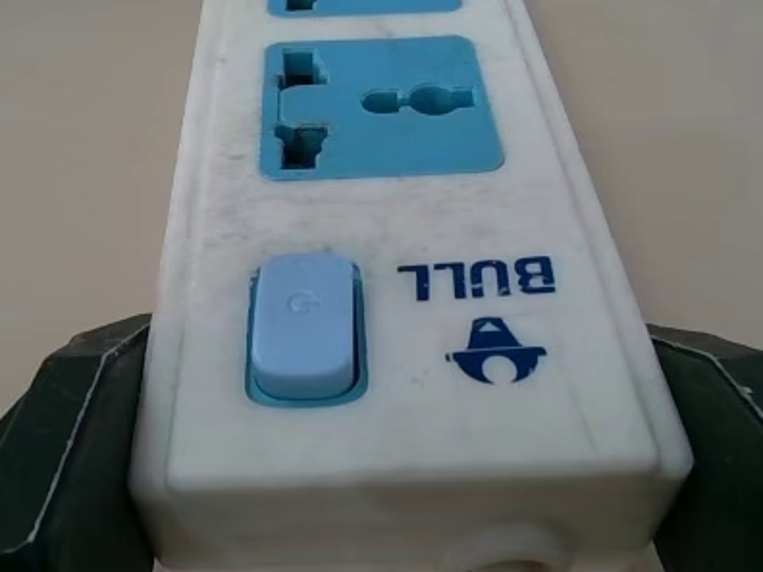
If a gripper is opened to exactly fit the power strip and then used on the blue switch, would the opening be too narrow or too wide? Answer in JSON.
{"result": "too wide"}
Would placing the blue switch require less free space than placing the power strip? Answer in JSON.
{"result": "yes"}
